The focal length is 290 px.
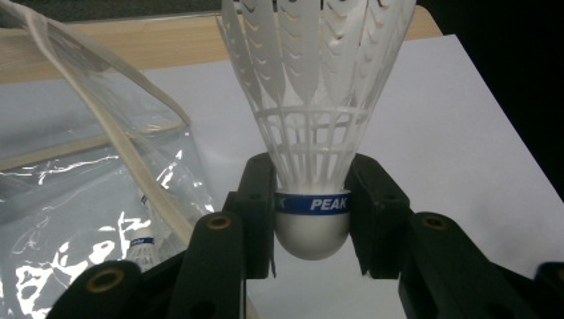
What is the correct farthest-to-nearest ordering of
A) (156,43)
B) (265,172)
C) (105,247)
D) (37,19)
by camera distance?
(156,43) > (105,247) > (37,19) > (265,172)

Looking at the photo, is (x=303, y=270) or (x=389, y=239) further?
(x=303, y=270)

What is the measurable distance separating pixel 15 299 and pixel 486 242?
1.890 ft

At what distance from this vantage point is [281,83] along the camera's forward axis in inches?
2.94

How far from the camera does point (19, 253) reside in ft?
0.912

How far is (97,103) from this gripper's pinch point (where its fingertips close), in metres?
0.120

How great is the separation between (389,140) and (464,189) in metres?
0.146

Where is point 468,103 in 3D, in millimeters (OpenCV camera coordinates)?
(342, -104, 526)

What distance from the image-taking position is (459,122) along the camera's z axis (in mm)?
502

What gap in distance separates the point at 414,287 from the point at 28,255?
1.165ft

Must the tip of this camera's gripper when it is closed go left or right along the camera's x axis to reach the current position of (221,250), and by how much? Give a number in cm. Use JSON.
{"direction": "left", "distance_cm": 2.2}

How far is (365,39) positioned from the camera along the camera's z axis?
0.070 meters

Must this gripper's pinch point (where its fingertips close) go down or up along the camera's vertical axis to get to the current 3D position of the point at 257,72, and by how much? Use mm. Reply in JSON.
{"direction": "up", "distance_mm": 31}

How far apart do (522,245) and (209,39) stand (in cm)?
58.0

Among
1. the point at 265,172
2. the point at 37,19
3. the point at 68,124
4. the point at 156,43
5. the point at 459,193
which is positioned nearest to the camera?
the point at 265,172

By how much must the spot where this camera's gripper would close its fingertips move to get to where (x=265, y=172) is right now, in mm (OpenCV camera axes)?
(-15, -4, -22)

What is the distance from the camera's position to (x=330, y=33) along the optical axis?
0.069 meters

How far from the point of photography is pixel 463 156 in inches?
18.80

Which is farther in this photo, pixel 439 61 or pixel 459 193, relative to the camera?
pixel 439 61

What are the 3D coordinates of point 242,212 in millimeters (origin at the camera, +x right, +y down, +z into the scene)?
(-10, 14, 76)

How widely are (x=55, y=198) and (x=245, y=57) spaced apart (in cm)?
32.5

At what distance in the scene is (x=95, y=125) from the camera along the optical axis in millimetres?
332

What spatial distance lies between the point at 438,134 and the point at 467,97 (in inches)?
4.80

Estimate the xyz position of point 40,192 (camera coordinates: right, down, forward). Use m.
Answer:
(-0.251, 0.033, 0.297)

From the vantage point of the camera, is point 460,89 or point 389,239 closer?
point 389,239

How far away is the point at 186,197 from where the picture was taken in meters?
0.334

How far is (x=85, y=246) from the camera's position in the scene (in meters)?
0.293
